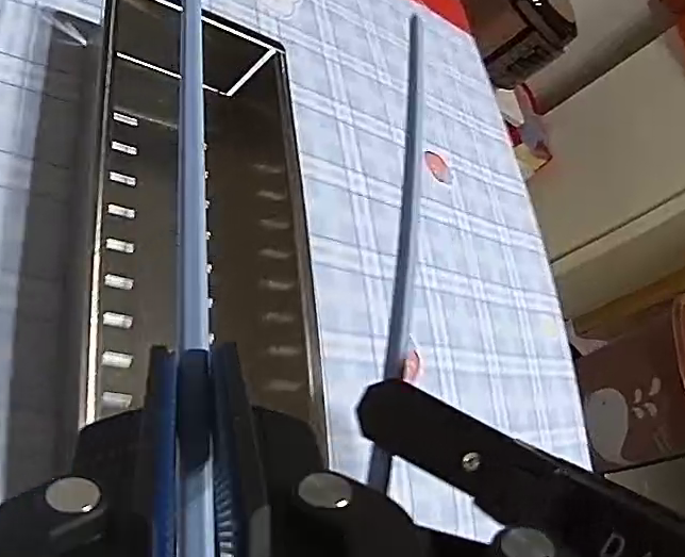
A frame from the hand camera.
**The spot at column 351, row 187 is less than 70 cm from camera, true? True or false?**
true

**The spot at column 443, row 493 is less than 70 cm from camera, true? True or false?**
true

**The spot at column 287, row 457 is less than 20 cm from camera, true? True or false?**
true

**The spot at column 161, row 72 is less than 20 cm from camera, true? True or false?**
false

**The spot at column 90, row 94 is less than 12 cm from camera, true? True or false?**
false

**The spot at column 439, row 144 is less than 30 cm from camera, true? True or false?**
false

